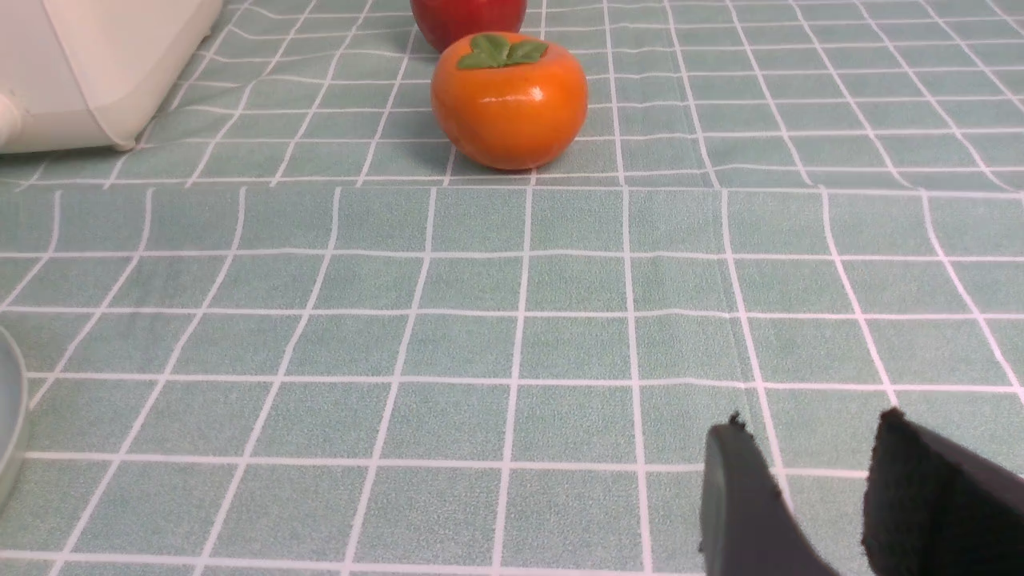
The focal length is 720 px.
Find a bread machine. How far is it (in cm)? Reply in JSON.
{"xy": [95, 64], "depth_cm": 38.4}
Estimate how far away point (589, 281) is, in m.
0.339
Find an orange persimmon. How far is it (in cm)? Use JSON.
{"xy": [510, 101], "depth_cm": 36.3}
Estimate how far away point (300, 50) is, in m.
0.538
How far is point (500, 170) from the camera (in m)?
0.406
